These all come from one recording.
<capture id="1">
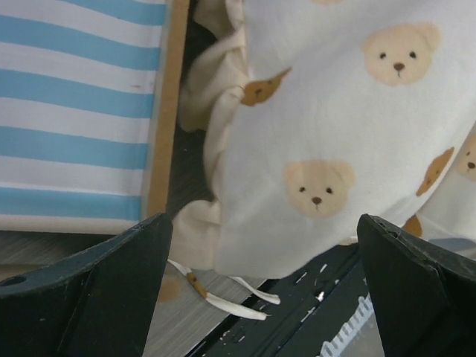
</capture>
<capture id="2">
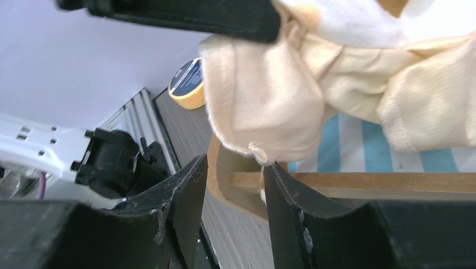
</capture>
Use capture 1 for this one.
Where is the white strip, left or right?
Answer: left
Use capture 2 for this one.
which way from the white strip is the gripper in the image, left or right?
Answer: left
